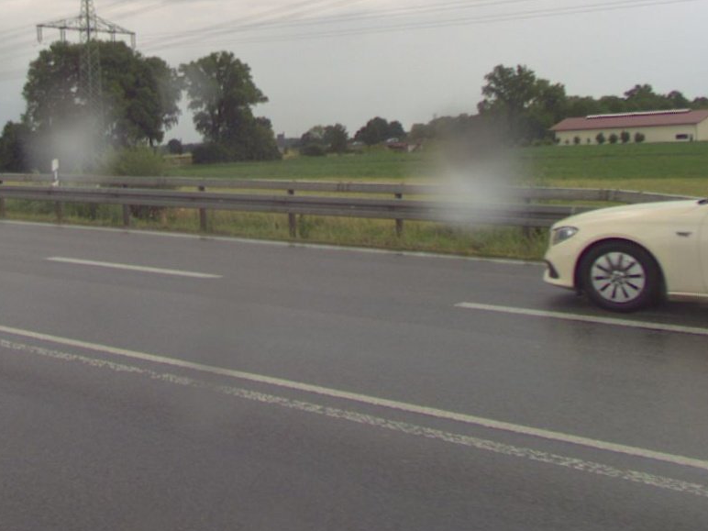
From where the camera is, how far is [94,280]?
10581 millimetres

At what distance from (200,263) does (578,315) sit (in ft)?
16.5

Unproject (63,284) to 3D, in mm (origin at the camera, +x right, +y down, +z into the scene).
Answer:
(-3225, 249, 9983)

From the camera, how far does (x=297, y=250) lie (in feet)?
48.9

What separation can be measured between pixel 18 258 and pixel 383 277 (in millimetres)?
5171

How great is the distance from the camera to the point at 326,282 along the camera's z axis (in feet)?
35.6

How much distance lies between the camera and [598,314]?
8.80 meters

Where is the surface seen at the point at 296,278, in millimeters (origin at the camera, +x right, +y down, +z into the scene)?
(-686, 146, 10939)

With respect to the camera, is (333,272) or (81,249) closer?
(333,272)

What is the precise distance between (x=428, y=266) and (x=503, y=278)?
117 cm

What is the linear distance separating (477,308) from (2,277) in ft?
18.1

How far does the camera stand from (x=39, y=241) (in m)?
14.7

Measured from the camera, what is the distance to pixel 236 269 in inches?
457

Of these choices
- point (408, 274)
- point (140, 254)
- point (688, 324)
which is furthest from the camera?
point (140, 254)

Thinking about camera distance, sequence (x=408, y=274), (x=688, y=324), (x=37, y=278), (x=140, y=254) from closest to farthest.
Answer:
1. (x=688, y=324)
2. (x=37, y=278)
3. (x=408, y=274)
4. (x=140, y=254)

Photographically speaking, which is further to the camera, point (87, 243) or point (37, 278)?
point (87, 243)

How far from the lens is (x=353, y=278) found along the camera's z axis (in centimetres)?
1095

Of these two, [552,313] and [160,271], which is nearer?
[552,313]

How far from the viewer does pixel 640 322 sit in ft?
28.2

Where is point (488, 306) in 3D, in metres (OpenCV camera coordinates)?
(1.20, 0.35, 9.22)

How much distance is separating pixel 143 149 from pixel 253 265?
49369 millimetres

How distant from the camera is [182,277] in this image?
10.8 metres

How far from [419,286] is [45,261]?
201 inches
